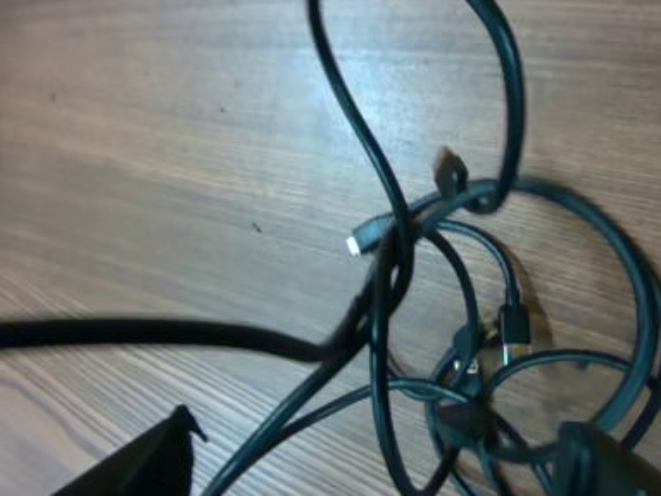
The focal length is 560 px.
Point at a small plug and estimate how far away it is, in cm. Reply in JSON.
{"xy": [515, 329], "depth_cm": 28.5}
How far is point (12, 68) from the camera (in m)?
0.510
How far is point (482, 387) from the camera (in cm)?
30.1
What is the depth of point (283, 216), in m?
0.364
